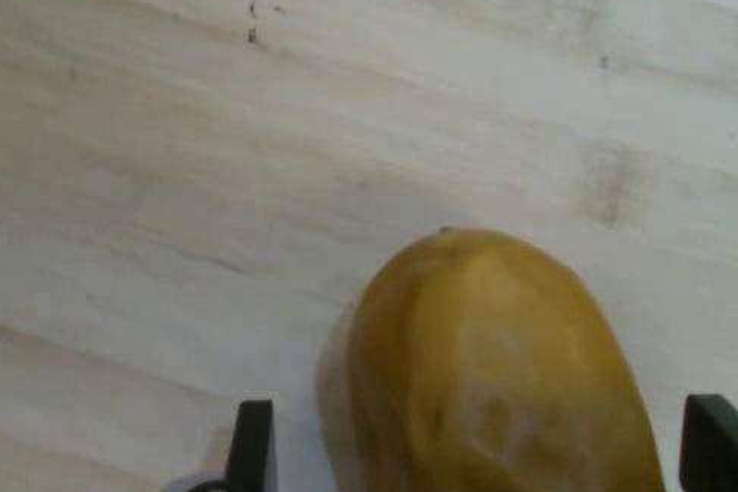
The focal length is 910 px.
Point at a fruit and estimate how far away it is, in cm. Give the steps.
Position in the image: (500, 396)
Edge pixels: (356, 451), (632, 373)
Size in the image = √((632 - 356)² + (451 - 373)²) = 287 px
Real size ≈ 5.8 cm
Distance from the camera = focal length · real size / size in the image = 910 · 5.8 / 287 = 18.4 cm
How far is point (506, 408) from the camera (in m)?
0.168
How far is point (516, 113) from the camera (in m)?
0.240
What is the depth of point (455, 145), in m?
0.238
